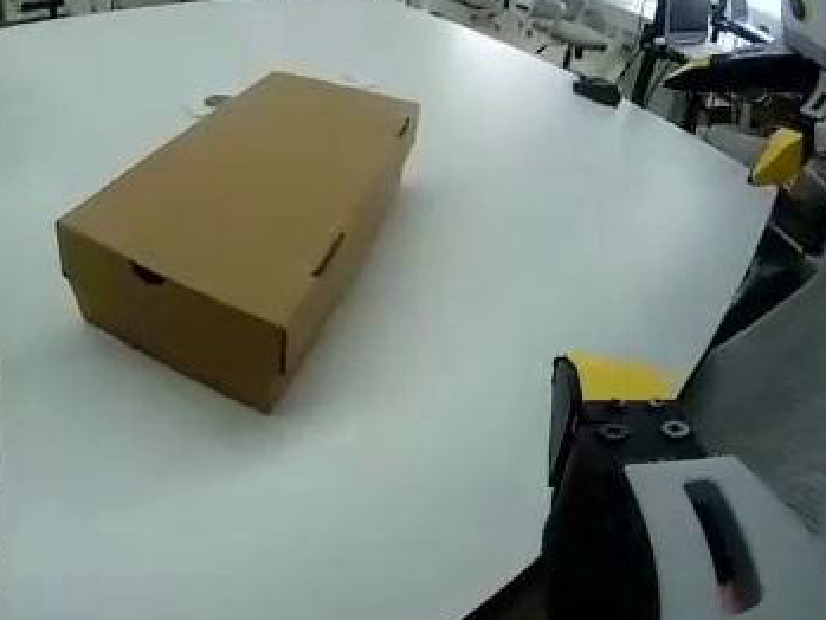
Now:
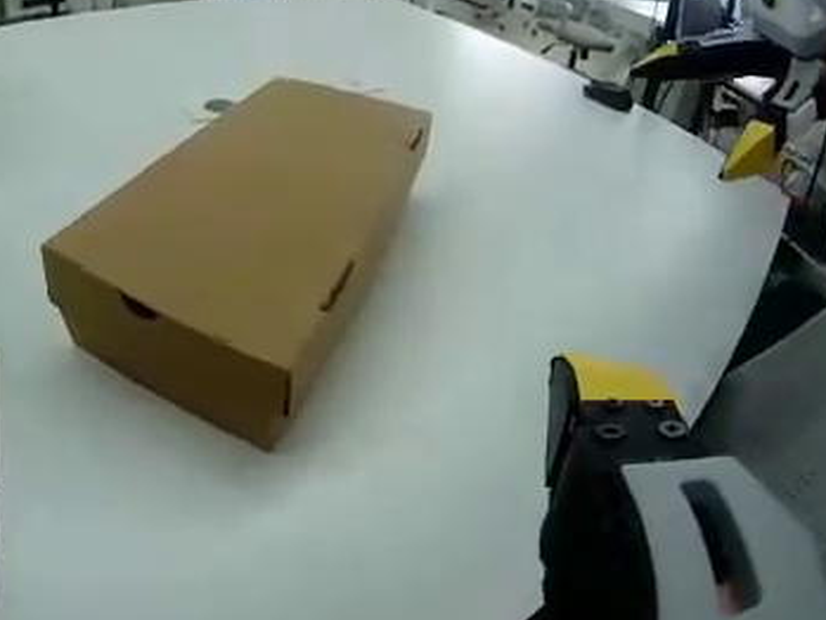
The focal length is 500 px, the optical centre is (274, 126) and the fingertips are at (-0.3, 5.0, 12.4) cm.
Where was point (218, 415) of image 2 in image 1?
[219, 380]
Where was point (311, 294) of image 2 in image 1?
[303, 261]
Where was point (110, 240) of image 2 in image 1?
[118, 217]
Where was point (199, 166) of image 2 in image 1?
[198, 155]
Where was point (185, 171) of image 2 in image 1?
[184, 159]
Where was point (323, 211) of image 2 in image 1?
[316, 190]
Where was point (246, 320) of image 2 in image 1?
[245, 284]
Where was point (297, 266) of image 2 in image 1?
[290, 237]
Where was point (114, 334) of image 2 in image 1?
[122, 303]
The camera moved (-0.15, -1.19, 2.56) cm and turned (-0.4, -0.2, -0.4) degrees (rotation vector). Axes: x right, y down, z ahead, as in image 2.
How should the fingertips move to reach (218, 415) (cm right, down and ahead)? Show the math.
Match in image 1: (219, 380)
Lens distortion: too large to triangulate
Depth by eye ≈ 24.3 cm
Right of the camera ≈ -3.1 cm
Down from the camera ≈ 16.0 cm
From the fingertips = (right, down, depth) - fingertips = (-3.1, 16.0, 24.3) - (-0.3, 5.0, 12.4) = (-2.8, 11.0, 11.9) cm
Between the fingers? no
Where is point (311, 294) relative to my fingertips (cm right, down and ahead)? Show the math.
Match in image 1: (303, 261)
Lens distortion: too large to triangulate
Depth by eye ≈ 23.5 cm
Right of the camera ≈ 1.8 cm
Down from the camera ≈ 8.2 cm
From the fingertips = (right, down, depth) - fingertips = (1.8, 8.2, 23.5) - (-0.3, 5.0, 12.4) = (2.1, 3.2, 11.1) cm
Between the fingers? no
